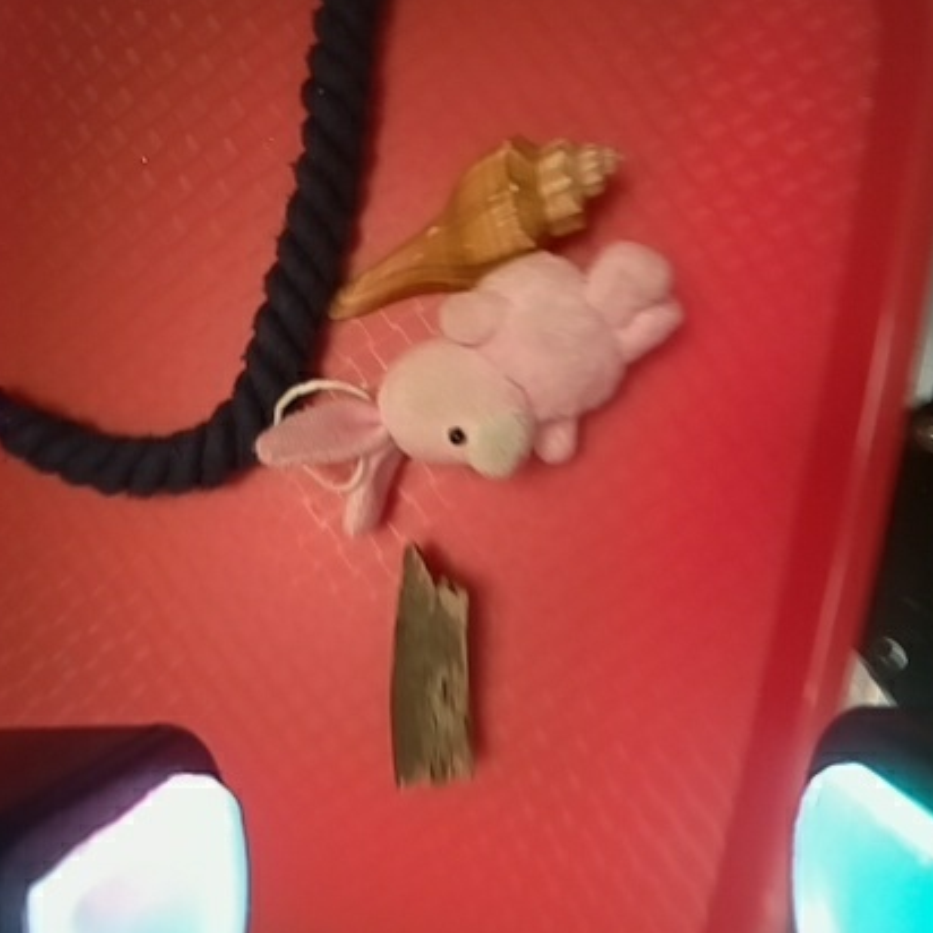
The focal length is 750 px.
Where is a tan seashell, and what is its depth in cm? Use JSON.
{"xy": [488, 218], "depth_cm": 18.2}
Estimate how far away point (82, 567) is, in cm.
22.4
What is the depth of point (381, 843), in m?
0.226
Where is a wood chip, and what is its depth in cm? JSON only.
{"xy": [431, 669], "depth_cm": 20.5}
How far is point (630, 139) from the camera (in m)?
0.202
